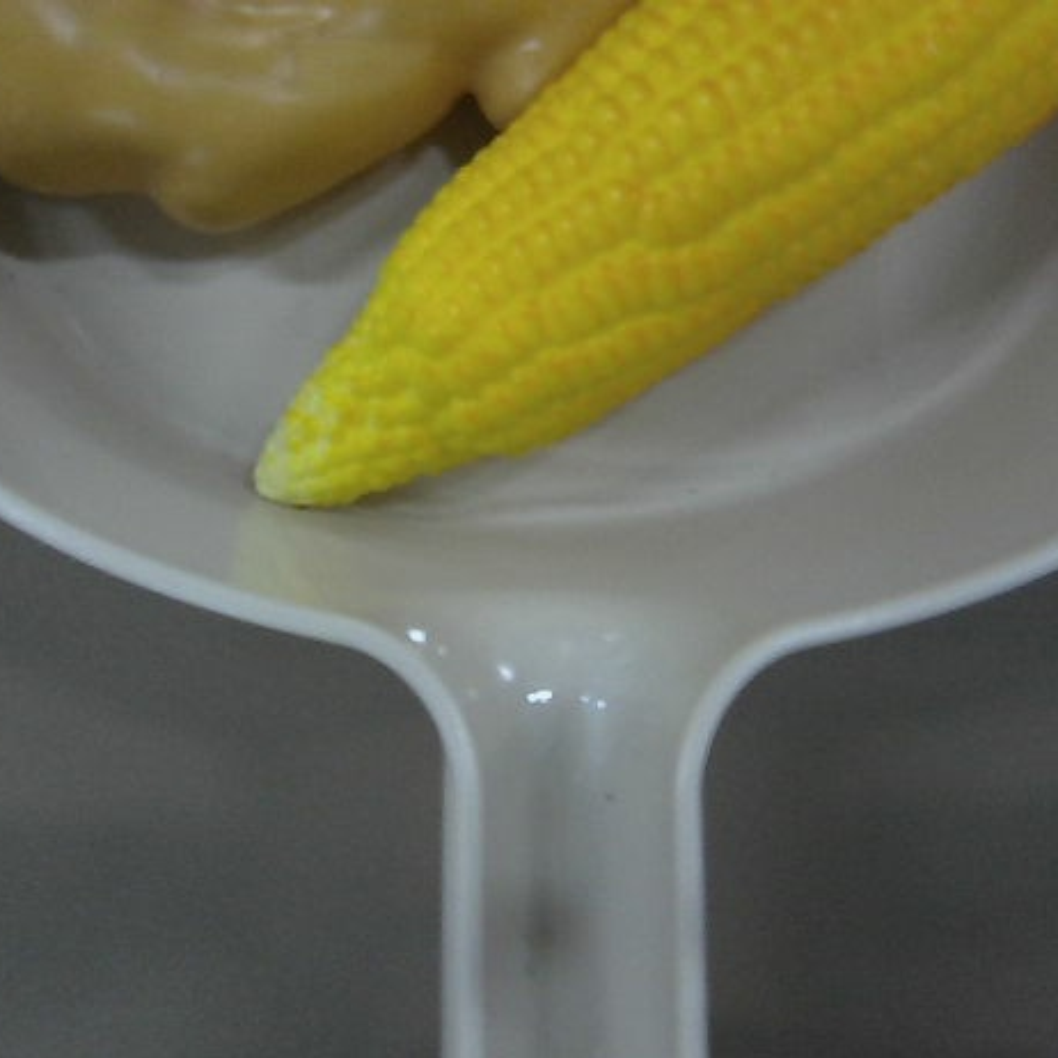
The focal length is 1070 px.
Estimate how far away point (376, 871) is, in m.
0.21
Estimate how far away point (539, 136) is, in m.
0.17
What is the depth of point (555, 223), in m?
0.16
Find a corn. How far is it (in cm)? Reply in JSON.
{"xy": [724, 147], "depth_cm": 15.6}
